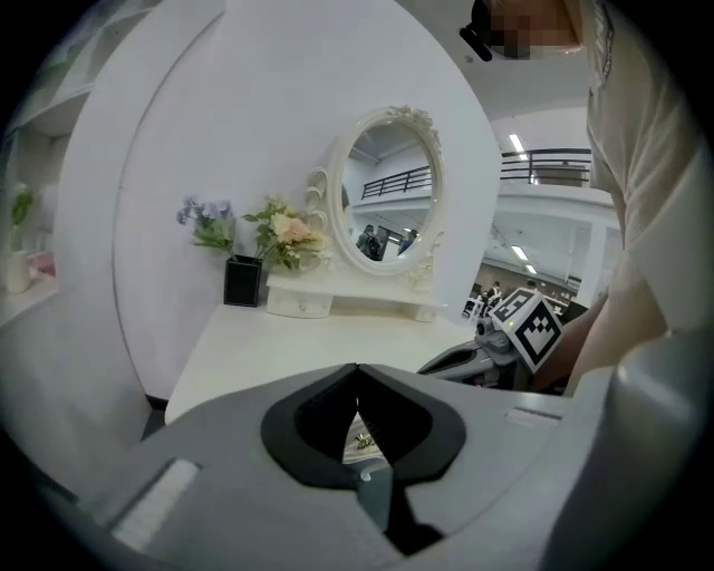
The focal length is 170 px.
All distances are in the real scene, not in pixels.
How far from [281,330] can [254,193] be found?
0.411m

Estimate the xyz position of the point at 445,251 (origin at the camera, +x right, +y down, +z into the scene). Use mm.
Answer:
(470, -168, 826)

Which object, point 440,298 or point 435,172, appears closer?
point 435,172

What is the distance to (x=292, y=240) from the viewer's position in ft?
1.303

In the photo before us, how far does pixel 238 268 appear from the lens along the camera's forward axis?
366mm

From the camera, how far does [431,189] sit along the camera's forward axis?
2.375 feet

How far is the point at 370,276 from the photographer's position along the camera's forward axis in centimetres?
64.3

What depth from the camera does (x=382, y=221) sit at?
2.147 feet

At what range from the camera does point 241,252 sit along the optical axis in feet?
1.500

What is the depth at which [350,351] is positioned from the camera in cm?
37.0

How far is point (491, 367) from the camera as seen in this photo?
160 mm

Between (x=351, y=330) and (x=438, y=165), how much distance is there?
0.802 metres

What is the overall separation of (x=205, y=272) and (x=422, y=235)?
87.2 centimetres

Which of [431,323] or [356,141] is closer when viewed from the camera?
[356,141]

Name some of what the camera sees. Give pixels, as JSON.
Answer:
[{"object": "oval mirror", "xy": [391, 191]}]

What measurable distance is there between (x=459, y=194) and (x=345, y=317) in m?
0.870

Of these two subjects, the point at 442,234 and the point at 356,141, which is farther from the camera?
the point at 442,234

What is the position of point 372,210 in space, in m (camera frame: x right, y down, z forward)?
(0.058, -0.282, 0.619)
